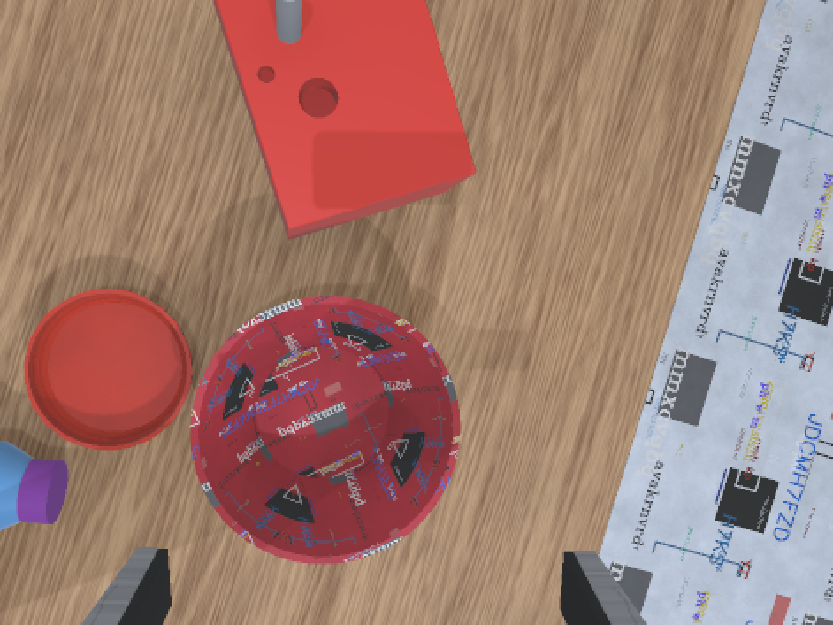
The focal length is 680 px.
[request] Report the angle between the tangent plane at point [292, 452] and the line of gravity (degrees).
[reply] 90 deg
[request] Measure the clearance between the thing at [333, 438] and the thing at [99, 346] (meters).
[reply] 0.021 meters
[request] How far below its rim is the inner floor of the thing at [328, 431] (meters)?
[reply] 0.047 meters
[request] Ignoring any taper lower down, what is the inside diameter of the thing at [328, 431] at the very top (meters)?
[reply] 0.118 meters
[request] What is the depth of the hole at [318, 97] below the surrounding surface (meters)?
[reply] 0.014 meters
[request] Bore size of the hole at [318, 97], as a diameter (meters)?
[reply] 0.017 meters
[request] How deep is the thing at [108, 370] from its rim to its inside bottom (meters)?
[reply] 0.013 meters
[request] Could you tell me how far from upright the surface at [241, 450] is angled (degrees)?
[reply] 27 deg
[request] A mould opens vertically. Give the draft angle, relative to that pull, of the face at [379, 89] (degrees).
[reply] 90 deg
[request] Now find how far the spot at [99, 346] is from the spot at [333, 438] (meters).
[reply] 0.130 meters
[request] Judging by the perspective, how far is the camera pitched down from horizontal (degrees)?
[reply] 79 deg
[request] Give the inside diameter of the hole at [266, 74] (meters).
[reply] 0.007 meters
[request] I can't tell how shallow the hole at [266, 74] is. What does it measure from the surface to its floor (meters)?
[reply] 0.006 meters
